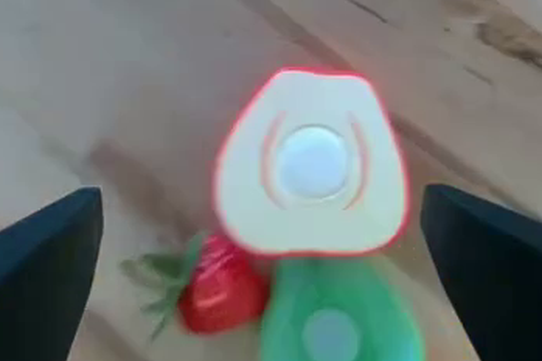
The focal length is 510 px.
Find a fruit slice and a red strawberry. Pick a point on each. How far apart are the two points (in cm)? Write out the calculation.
Fruit slice: at (309, 173), depth ≈ 14.4 cm
Red strawberry: at (208, 280), depth ≈ 15.6 cm
Difference across the image ≈ 4.5 cm
Depth difference = 15.6 - 14.4 = 1.2 cm
Straight-line distance = sqrt(difference across the image^2 + depth difference^2) = sqrt(4.5^2 + 1.2^2) = 4.7 cm
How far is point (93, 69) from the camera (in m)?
0.183
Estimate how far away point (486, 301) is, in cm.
8.5
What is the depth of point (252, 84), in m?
0.174
